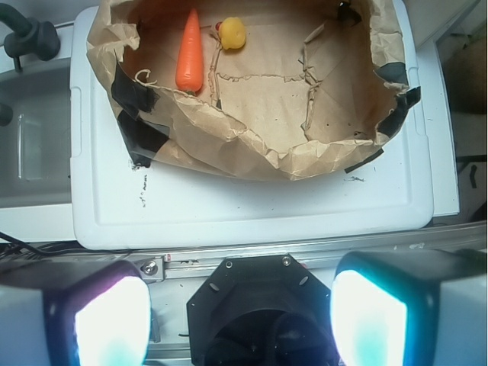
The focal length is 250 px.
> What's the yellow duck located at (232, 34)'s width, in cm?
3.1 centimetres
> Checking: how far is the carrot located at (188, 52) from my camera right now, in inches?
10.3 inches
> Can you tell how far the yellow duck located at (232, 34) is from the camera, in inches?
10.6 inches
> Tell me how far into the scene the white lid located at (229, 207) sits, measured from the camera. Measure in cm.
28.1 centimetres
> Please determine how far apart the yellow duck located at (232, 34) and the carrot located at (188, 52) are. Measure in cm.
5.3 centimetres
